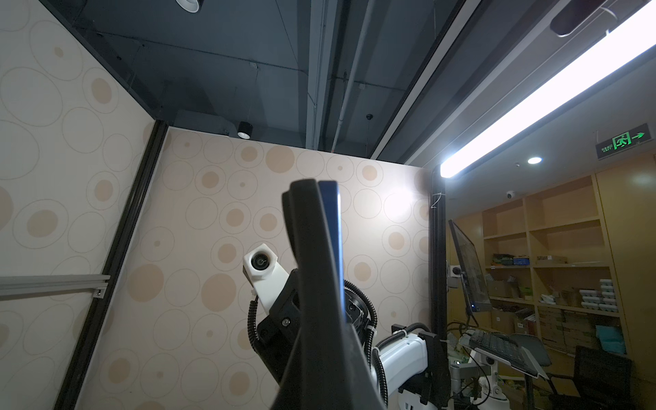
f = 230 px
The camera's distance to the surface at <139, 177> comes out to 29.8in.
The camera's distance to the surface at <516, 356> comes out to 25.6in.
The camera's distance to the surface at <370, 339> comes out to 10.0in.
